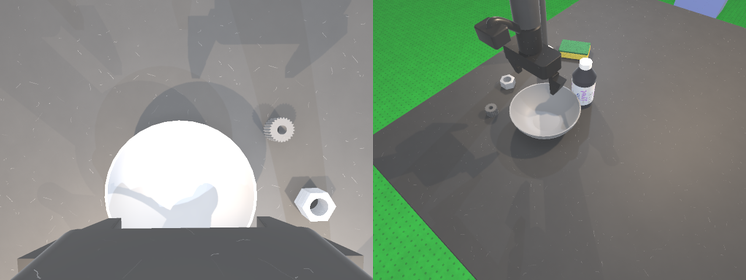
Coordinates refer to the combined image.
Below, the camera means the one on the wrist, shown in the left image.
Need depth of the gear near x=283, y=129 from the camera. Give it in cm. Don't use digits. twenty-five centimetres
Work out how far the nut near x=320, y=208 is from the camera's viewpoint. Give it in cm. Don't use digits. twenty-six centimetres
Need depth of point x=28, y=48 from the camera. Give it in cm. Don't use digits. twenty-six centimetres
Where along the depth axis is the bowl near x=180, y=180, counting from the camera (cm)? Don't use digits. twenty-seven centimetres
